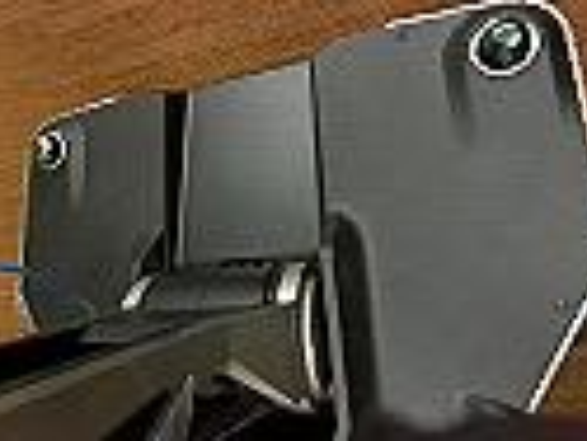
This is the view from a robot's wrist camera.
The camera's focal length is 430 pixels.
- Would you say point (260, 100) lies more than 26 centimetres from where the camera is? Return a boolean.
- true
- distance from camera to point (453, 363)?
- 37.0 centimetres
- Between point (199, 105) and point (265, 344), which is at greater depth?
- point (199, 105)
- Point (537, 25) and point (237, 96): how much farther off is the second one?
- 12.6 centimetres
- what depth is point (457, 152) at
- 40.1 centimetres
